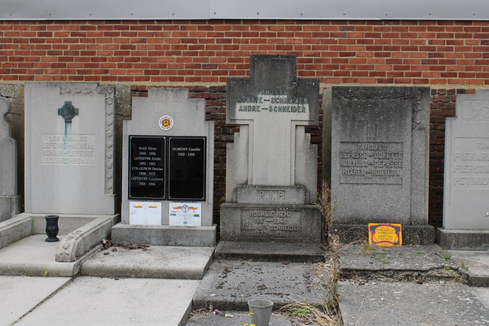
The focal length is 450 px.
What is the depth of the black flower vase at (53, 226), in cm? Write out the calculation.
Edge pixels: (52, 214), (52, 242)
True span ≈ 33.6 cm
Span in the image = 242 - 214 = 28 px
Distance = focal length · true span / span in the image = 450 · 33.6 / 28 = 540.0 cm
